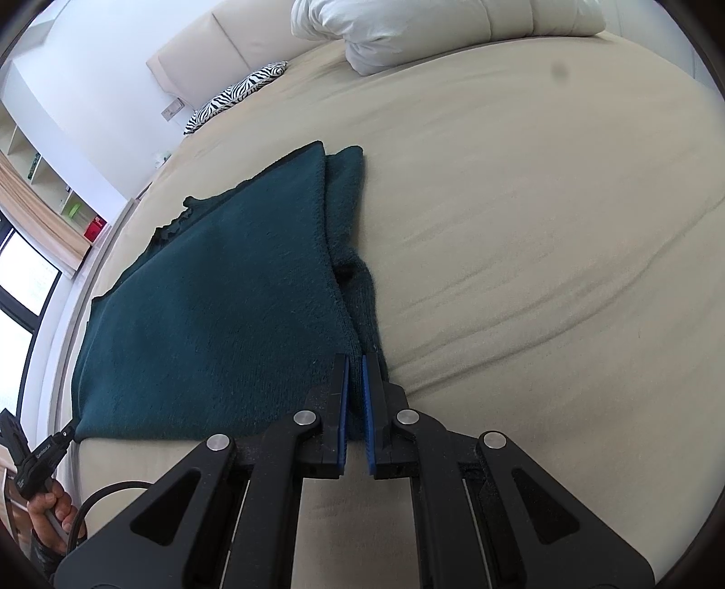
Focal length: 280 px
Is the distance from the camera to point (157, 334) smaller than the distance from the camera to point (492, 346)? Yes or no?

No.

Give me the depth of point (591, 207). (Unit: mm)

About 127 mm.

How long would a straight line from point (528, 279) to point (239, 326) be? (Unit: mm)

About 179 mm.

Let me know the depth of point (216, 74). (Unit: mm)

About 1202 mm.

